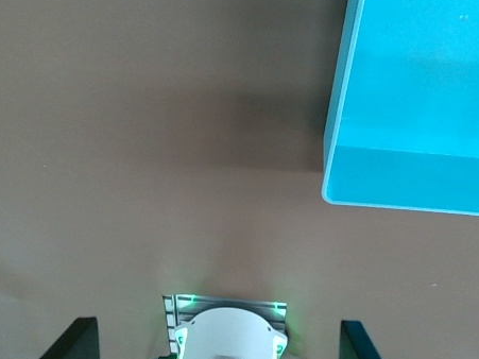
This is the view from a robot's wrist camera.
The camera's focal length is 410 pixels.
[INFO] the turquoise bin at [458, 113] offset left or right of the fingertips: Right: 239 millimeters.
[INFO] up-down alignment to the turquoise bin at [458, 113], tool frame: Up: 100 millimeters.
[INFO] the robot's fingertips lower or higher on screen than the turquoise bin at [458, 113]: Lower.
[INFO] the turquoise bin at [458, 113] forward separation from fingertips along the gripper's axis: 290 millimeters.
